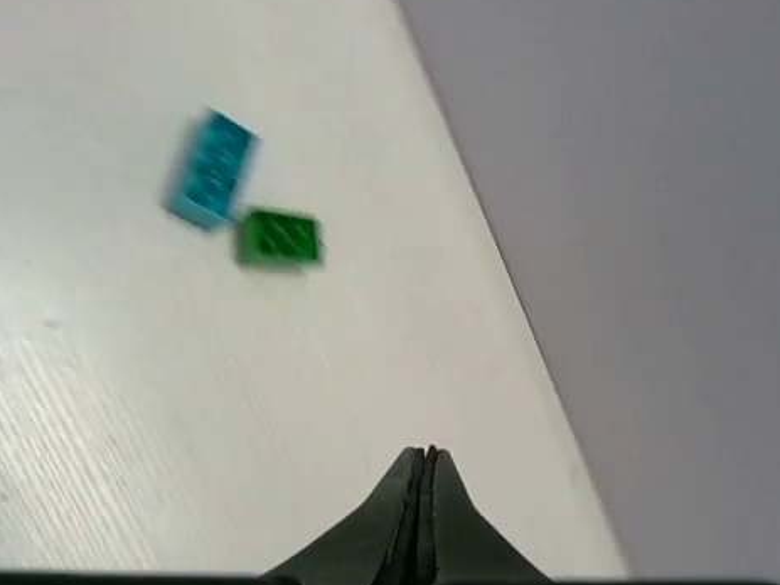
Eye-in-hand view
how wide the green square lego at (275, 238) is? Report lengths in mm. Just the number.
33
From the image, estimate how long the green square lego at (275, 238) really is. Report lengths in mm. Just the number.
50
